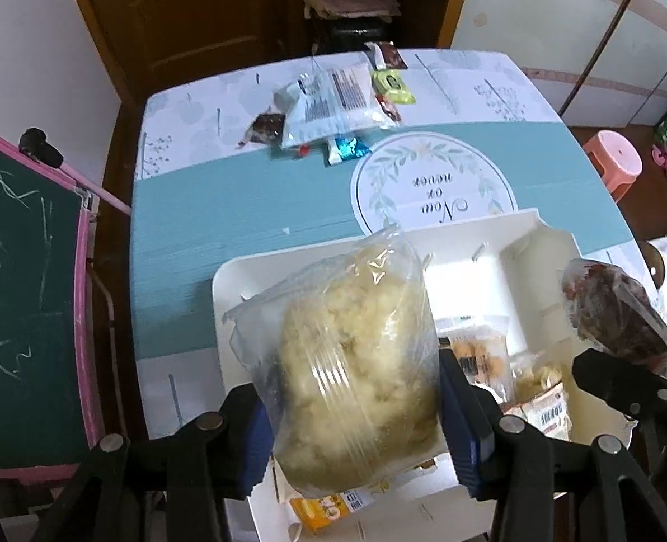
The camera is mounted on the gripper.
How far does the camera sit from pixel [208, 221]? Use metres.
0.362
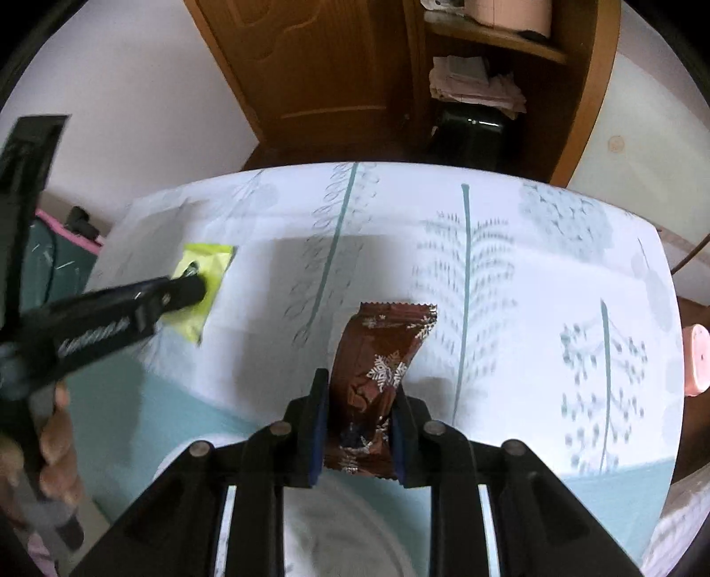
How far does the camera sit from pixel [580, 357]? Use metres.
0.112
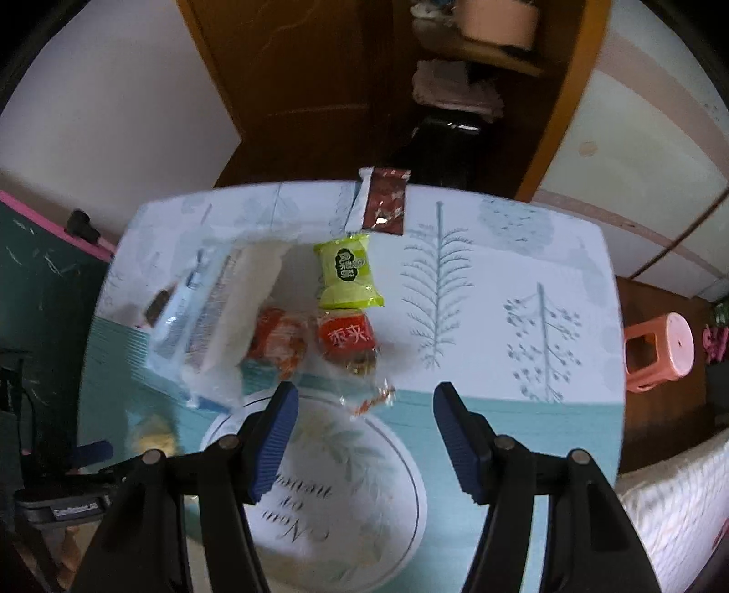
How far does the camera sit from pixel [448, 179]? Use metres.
0.910
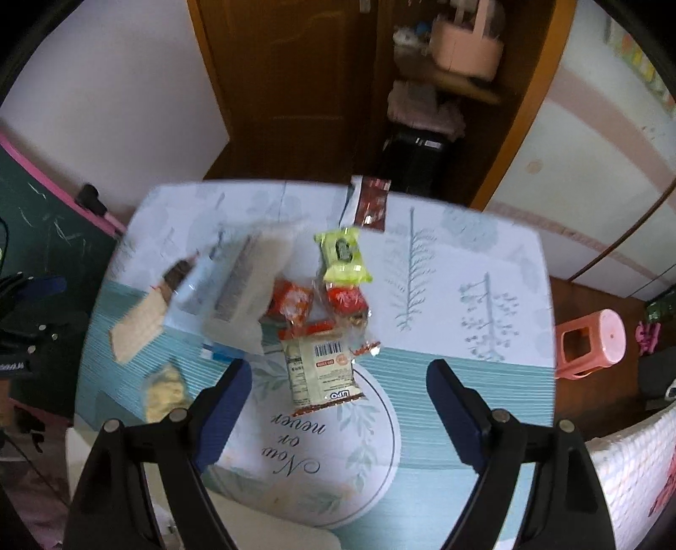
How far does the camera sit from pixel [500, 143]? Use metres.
0.490
